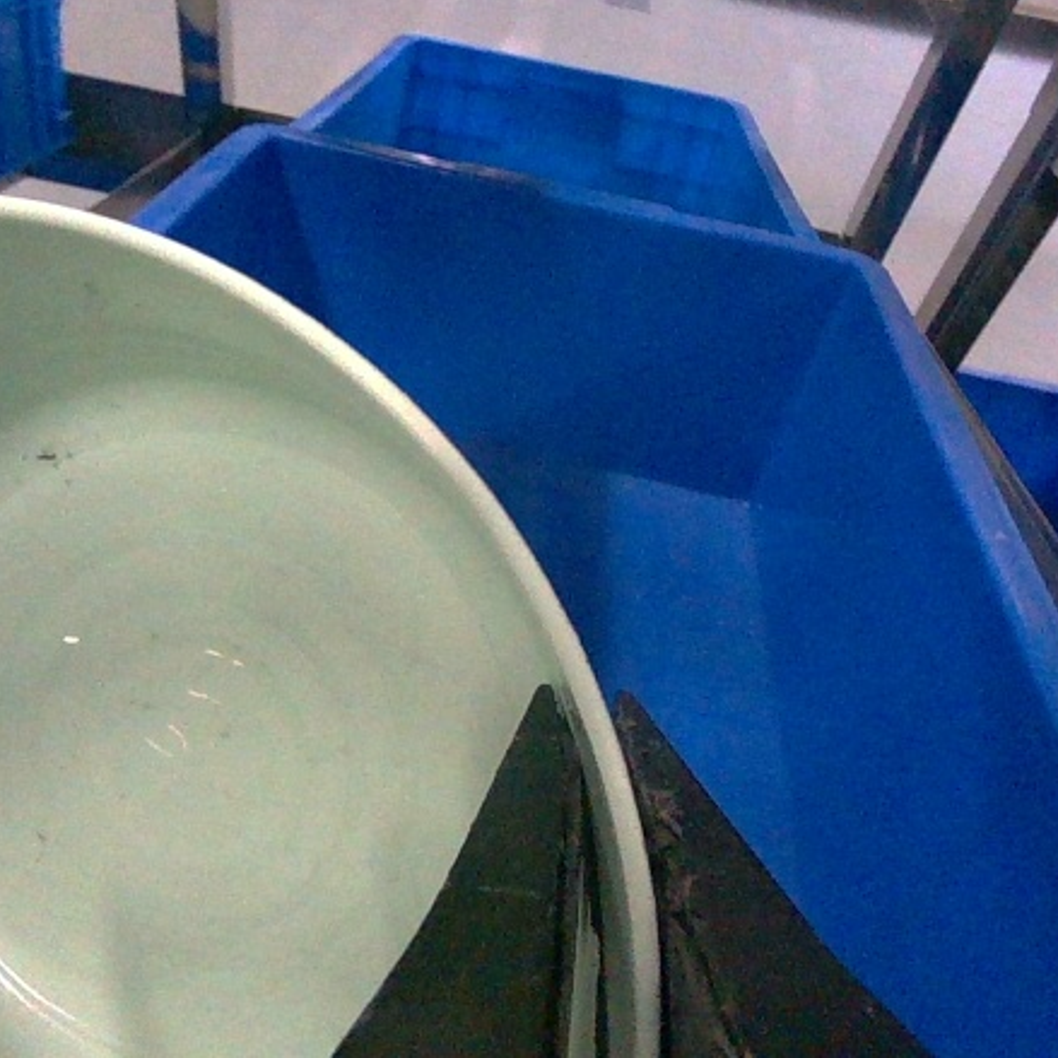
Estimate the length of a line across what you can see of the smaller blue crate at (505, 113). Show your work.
Real size ≈ 33.5 cm
Edges: (351, 80), (780, 172)
Size in pixels = √((780 − 351)² + (172 − 80)²) = 439 px
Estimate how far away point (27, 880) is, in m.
0.12
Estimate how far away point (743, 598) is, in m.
0.55
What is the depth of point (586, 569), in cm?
54.6
